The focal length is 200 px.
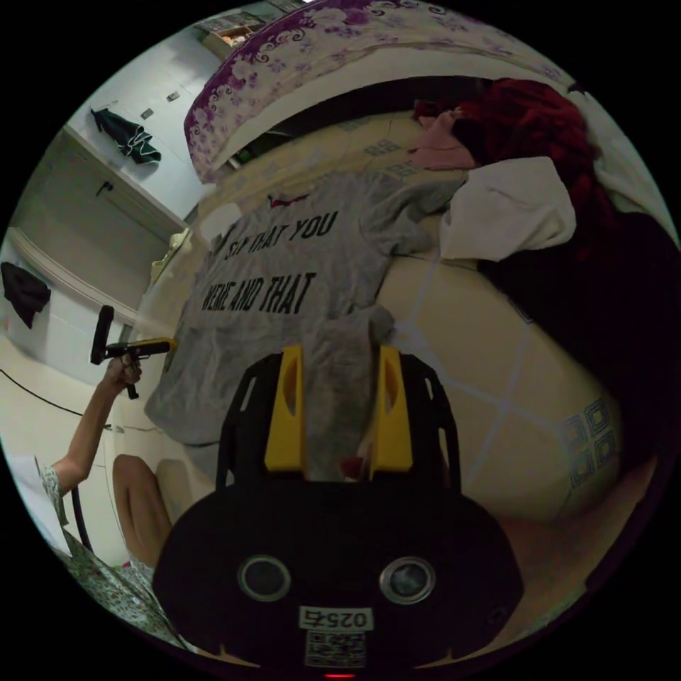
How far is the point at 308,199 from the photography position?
374mm

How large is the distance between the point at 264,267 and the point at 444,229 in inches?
11.81

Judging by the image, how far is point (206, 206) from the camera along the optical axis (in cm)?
83.3

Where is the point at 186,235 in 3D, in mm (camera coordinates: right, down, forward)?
(-1181, -854, 1094)

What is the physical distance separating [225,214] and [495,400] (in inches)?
40.98

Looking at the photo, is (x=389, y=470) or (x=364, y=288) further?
(x=364, y=288)

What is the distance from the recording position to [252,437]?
0.213ft

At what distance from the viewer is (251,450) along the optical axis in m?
0.06

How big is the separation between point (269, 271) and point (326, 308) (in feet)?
0.55

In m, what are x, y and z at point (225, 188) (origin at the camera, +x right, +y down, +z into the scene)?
(-0.582, -0.802, 0.702)

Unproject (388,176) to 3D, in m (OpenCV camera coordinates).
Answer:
(0.089, -0.325, 0.286)

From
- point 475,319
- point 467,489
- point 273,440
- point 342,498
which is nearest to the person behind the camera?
point 342,498

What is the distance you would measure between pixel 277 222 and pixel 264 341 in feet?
1.03

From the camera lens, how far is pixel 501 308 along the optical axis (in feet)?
0.49

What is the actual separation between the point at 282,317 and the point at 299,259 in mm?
105

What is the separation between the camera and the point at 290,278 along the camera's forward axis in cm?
28.3

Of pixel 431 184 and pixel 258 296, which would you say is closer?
pixel 431 184

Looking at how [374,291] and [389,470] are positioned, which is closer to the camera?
[389,470]

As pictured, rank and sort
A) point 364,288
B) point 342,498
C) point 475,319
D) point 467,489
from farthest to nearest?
point 364,288, point 475,319, point 467,489, point 342,498

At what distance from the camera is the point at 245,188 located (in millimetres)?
614

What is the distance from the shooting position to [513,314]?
144 millimetres

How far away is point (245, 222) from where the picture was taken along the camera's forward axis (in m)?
0.50

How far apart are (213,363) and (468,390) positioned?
35.2 cm
